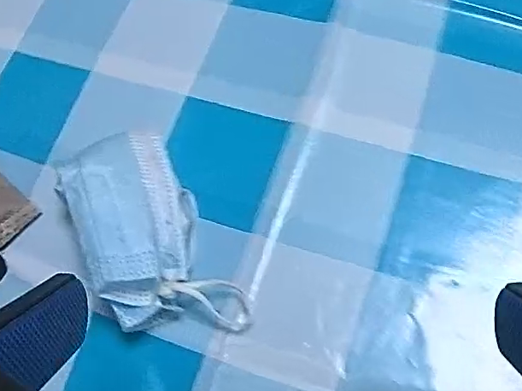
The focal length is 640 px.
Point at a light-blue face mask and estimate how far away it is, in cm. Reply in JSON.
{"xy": [132, 213], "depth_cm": 24.3}
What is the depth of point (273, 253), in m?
0.262
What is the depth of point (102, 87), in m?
0.307
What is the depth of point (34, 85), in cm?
31.2
